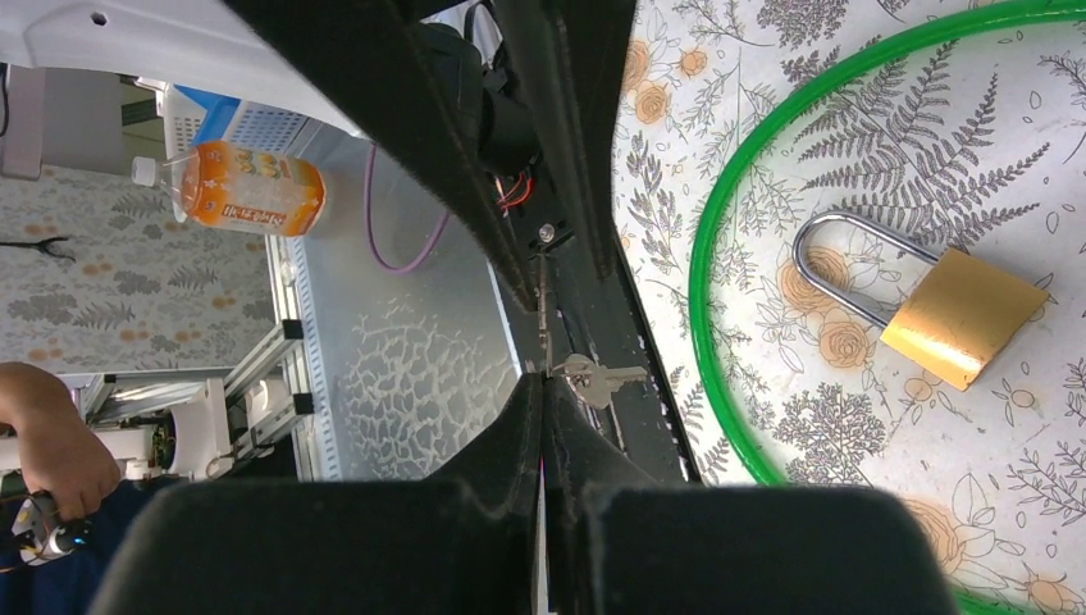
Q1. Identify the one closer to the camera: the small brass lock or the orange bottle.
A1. small brass lock

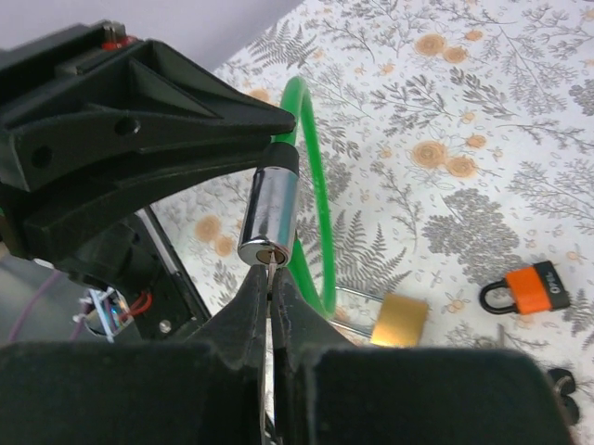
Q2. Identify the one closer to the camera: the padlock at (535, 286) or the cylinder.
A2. cylinder

